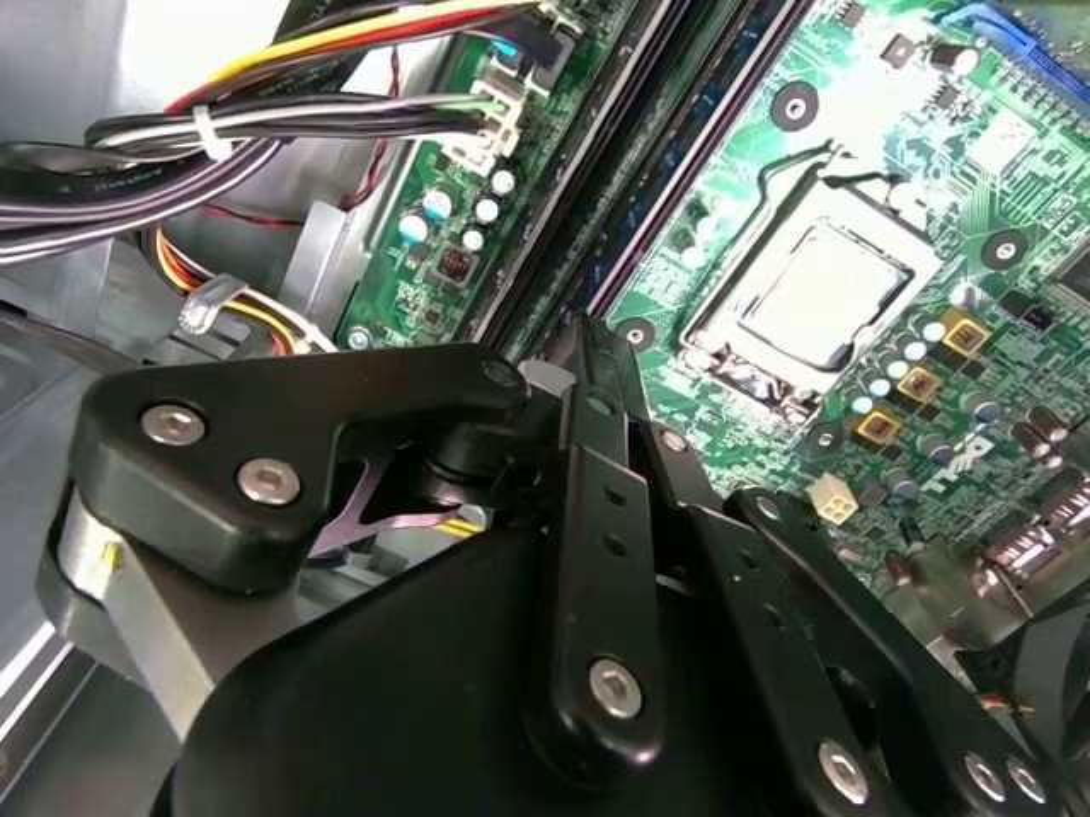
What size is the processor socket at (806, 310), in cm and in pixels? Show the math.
Physical span ≈ 7.3 cm
Edge pixels: (760, 400), (876, 175)
Span in pixels = √((876 - 760)² + (400 - 175)²) = 253 px
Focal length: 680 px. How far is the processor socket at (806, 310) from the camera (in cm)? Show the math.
Depth = focal length × physical span / span in pixels = 680 × 7.3 / 253 = 19.6 cm
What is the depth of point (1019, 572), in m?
0.24
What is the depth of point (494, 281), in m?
0.18
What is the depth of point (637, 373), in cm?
15.0
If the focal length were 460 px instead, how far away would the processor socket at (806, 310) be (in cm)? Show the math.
Depth = focal length × physical span / span in pixels = 460 × 7.3 / 253 = 13.3 cm
